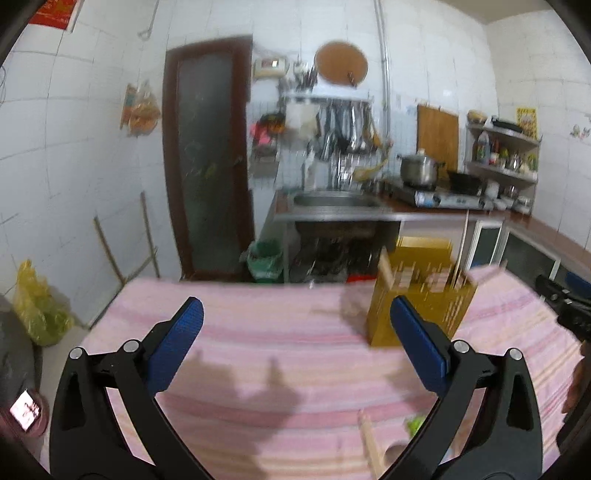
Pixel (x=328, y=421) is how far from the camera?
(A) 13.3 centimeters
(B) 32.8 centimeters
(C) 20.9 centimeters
C
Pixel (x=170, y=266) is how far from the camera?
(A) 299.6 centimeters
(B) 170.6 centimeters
B
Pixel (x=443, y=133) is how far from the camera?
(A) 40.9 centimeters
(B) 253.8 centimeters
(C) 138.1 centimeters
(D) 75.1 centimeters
C
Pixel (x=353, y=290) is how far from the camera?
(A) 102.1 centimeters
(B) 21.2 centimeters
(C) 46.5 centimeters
C
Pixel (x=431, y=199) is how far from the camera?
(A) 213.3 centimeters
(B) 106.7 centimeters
B
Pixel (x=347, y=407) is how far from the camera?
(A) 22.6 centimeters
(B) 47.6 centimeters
A
